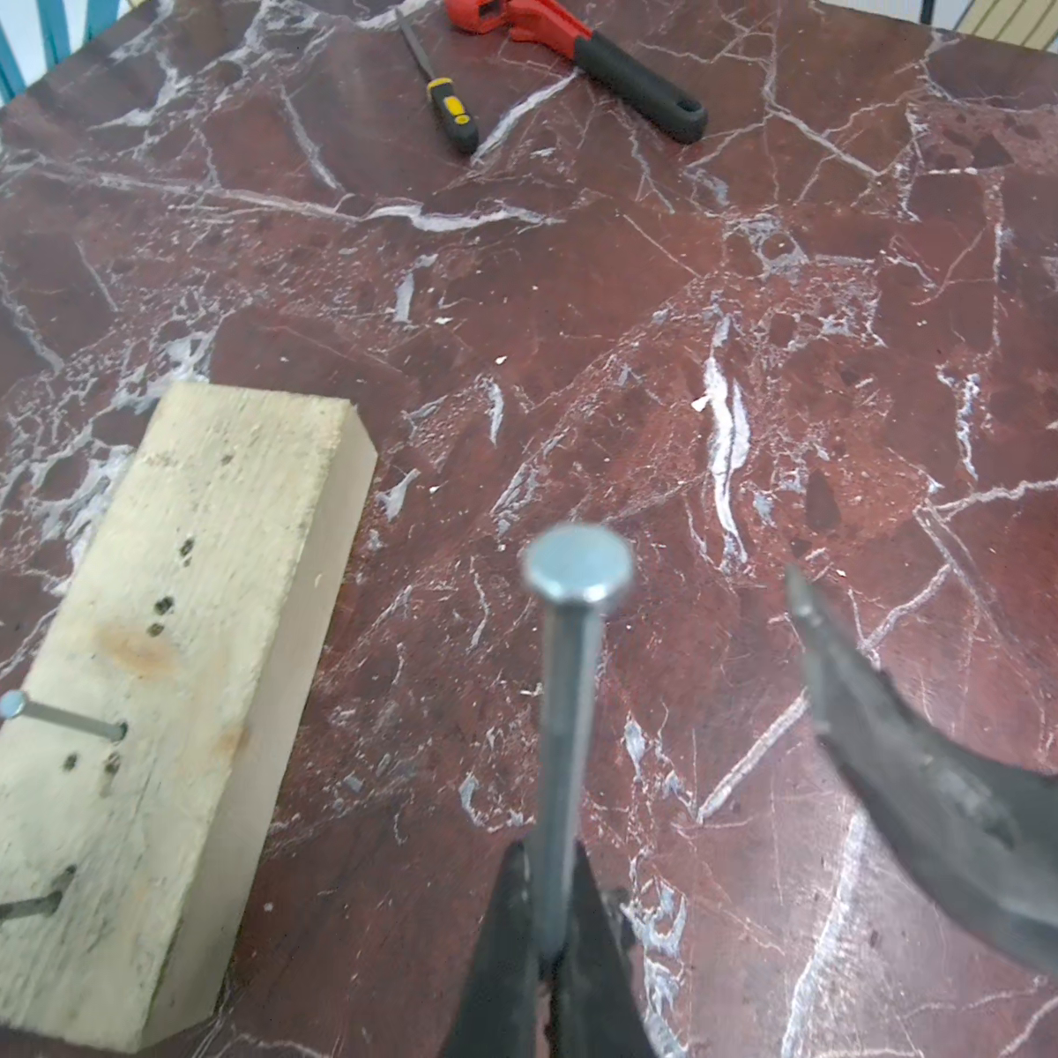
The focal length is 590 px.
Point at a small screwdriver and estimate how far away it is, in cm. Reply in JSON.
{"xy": [446, 86], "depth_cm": 38.0}
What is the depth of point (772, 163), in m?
0.358
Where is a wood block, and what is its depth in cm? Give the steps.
Pixel: (138, 715)
Opposite edges: (33, 663), (282, 776)
Apparent size = √((282 - 33)² + (776 - 663)²) = 273 px
Real size ≈ 9.0 cm
Distance = focal length × real size / apparent size = 590 × 9.0 / 273 = 19.5 cm
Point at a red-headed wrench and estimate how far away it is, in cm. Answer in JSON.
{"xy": [577, 54], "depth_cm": 39.4}
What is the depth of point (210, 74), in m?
0.412
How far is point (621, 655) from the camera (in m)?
0.237
